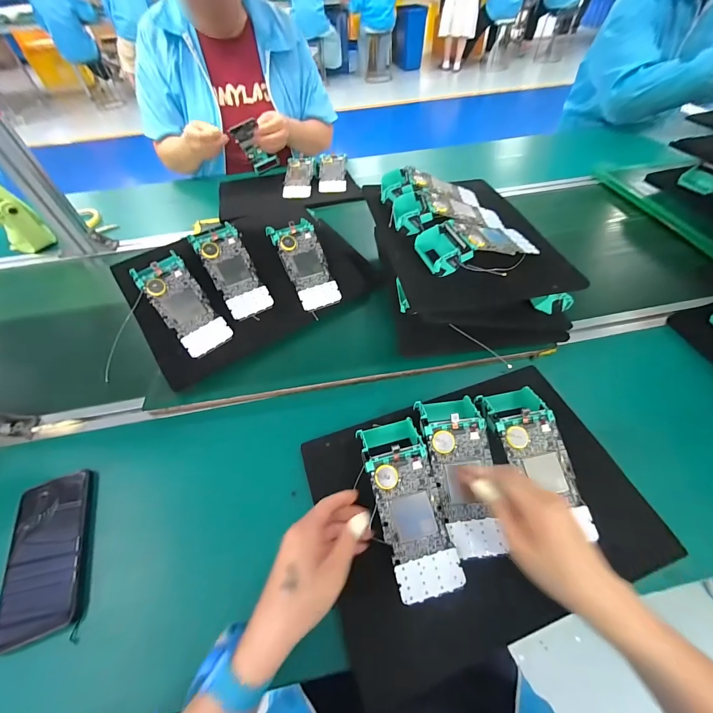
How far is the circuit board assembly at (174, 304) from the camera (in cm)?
47.1
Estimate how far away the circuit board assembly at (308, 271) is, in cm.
52.9
